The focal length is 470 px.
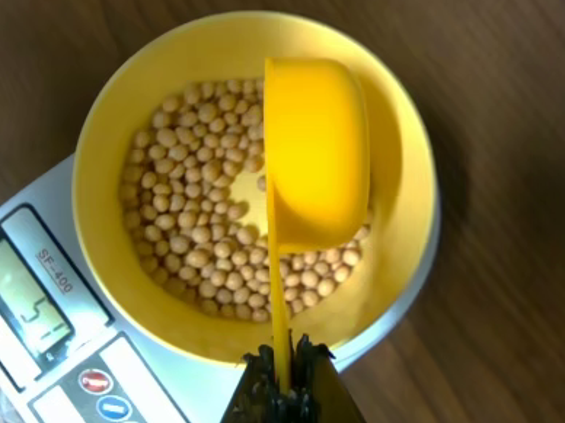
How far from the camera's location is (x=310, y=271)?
18.6 centimetres

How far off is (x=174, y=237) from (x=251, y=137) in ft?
0.166

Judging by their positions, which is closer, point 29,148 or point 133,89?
point 133,89

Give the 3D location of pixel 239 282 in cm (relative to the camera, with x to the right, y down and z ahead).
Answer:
(-1.7, 2.8, 18.3)

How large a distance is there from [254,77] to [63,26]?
123mm

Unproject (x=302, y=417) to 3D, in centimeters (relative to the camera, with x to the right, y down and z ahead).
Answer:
(0.3, 3.3, 7.5)

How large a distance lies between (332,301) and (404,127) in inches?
2.75

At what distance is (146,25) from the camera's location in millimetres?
246

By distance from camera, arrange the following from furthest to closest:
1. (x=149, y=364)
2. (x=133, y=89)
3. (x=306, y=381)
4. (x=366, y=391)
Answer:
(x=366, y=391) > (x=149, y=364) > (x=133, y=89) > (x=306, y=381)

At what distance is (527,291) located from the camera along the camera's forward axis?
24.3 cm

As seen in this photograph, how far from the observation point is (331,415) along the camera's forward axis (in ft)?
0.219

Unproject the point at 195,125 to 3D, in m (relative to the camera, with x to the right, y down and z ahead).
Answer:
(-0.034, -0.034, 0.186)

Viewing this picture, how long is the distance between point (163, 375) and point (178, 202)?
0.080 meters

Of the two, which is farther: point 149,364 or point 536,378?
point 536,378

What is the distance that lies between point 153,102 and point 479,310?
18.5cm

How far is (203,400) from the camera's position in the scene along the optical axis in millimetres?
204

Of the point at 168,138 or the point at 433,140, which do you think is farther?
the point at 433,140

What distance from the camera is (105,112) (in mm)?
160

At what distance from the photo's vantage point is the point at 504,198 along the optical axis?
248mm

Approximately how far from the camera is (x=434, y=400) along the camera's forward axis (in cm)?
23.3

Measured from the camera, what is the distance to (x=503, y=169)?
0.818 ft

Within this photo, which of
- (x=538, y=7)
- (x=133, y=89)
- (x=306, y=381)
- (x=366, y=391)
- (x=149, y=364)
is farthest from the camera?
(x=538, y=7)

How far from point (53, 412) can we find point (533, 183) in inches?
10.23
